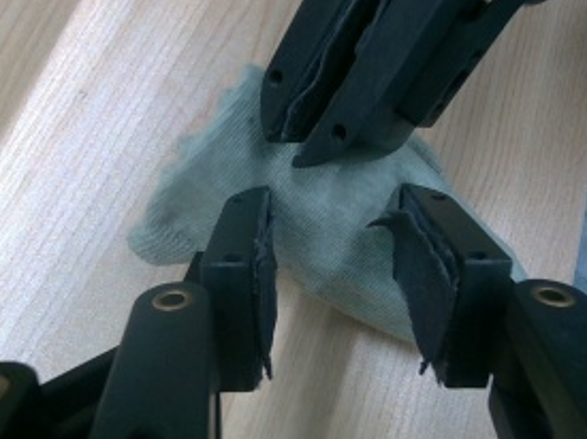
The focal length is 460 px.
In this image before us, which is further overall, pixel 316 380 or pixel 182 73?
pixel 182 73

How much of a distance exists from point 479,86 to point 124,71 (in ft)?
0.375

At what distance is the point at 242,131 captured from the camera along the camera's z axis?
0.314 ft

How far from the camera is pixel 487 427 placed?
0.402 ft

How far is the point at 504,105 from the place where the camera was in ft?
0.491

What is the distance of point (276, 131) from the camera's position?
91mm

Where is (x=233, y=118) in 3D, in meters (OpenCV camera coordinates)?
(-0.012, -0.021, 0.095)

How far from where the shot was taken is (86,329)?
0.127 metres

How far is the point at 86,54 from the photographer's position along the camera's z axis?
0.491ft

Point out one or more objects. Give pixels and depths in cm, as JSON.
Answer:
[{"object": "grey-green sock", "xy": [321, 218], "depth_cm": 9.9}]

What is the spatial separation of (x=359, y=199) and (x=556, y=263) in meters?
0.076

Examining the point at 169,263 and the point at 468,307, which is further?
the point at 169,263

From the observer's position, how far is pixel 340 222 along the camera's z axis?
98mm

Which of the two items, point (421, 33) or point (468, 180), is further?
point (468, 180)

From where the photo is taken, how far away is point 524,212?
0.459 feet

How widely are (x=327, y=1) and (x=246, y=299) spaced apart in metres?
0.050

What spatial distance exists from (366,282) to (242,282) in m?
0.038

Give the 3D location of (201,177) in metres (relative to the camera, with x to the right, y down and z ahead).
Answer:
(-0.019, -0.009, 0.099)
